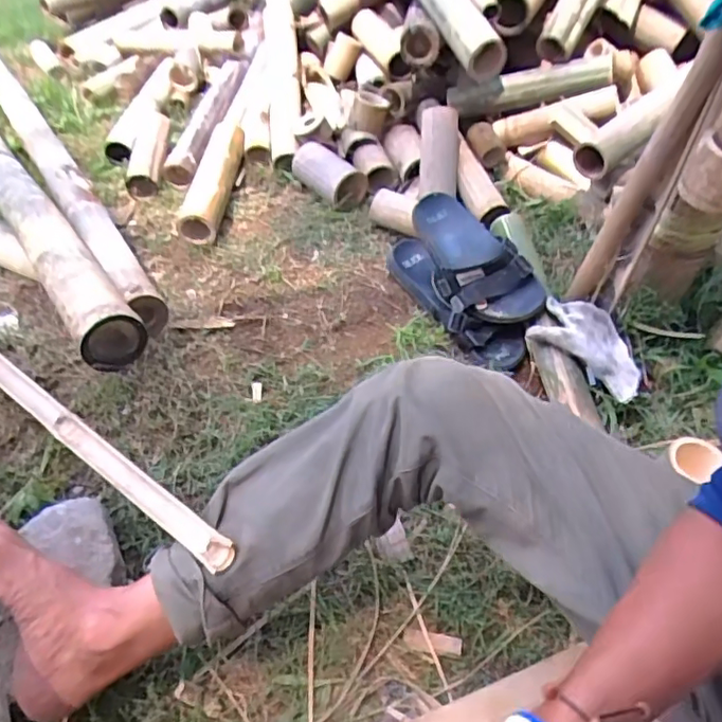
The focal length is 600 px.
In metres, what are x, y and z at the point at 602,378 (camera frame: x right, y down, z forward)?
(0.335, 0.024, 0.835)

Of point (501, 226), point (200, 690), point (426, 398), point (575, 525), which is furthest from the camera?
point (501, 226)

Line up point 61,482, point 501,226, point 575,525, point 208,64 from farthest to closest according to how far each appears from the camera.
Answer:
point 208,64 > point 501,226 > point 61,482 > point 575,525

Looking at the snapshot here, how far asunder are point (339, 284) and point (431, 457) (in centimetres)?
51.0

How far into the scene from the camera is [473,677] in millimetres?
660

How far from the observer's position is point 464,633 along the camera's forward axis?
692 mm

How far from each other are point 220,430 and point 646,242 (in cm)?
63.1

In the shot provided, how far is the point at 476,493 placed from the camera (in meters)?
0.51

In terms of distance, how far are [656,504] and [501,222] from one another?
623 mm

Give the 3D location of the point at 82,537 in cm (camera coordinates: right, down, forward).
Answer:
(-31.6, 20.0, 68.3)

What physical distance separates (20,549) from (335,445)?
321mm

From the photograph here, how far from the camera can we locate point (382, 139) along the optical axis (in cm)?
119.3

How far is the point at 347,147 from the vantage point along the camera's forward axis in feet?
3.89

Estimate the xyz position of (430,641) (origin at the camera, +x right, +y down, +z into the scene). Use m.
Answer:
(0.079, 0.320, 0.689)

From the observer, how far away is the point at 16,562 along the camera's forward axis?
571 mm

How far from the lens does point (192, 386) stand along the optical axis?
0.87 metres

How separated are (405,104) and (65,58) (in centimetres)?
111.1

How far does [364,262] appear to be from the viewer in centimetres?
102.1

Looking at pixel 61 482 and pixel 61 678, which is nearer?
pixel 61 678

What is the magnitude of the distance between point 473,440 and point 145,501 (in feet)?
1.11

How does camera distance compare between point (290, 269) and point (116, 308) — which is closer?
point (116, 308)

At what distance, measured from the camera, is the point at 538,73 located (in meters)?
1.07

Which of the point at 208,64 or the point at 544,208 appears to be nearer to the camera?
the point at 544,208
